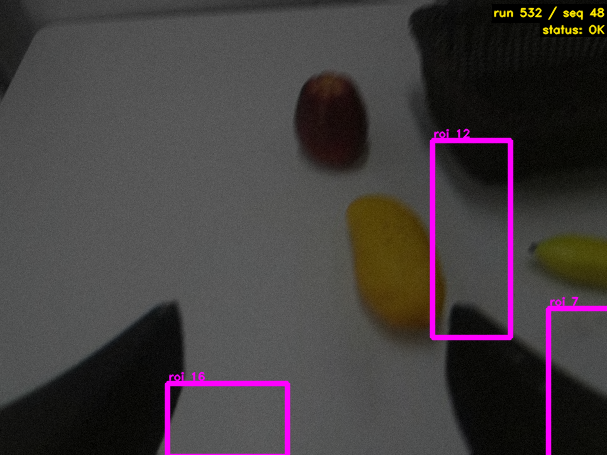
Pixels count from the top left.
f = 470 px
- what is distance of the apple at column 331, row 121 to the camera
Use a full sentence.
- The apple at column 331, row 121 lies at roughly 447 millimeters from the camera.
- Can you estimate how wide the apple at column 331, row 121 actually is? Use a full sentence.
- The true width of the apple at column 331, row 121 is 72 millimeters.
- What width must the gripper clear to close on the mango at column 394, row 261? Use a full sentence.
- From the image, the width of the mango at column 394, row 261 is estimated at 63 millimeters.
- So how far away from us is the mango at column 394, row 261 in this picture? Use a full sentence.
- The camera sees the mango at column 394, row 261 at a depth of 340 millimeters.
